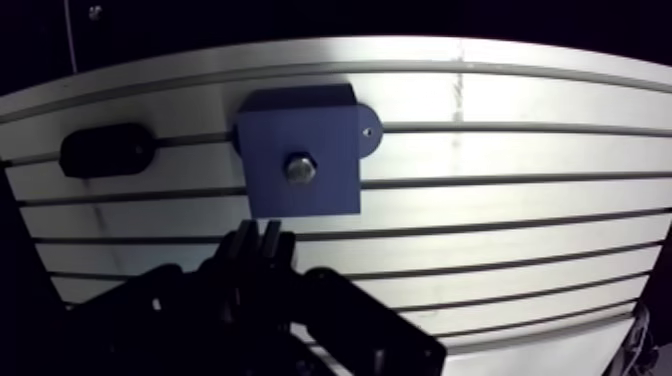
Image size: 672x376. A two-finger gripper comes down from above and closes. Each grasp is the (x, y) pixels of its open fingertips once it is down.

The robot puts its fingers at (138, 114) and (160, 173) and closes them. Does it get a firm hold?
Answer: No

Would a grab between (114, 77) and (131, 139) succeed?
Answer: No

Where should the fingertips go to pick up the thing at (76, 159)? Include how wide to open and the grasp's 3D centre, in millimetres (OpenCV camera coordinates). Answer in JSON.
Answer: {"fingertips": [[114, 111], [124, 183]], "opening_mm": 69, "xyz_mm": [-190, -45, 302]}

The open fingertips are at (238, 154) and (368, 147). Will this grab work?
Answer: Yes

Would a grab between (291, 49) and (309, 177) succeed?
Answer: No

